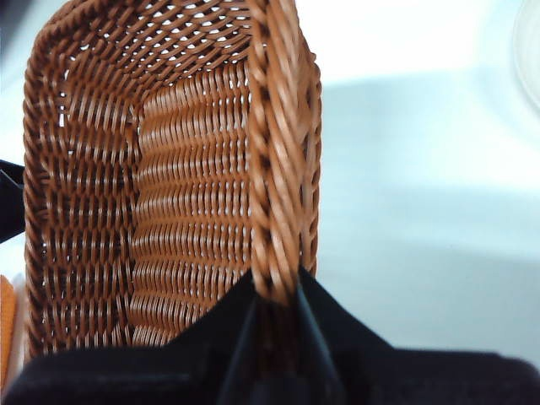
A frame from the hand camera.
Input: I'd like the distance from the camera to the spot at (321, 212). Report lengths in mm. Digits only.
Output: 318
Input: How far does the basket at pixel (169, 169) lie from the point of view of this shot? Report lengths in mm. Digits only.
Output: 247
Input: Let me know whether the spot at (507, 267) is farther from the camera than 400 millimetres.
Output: no
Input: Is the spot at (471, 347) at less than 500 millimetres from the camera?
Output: yes
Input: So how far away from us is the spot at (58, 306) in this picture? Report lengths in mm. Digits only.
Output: 232
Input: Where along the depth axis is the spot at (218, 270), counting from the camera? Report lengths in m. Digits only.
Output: 0.212
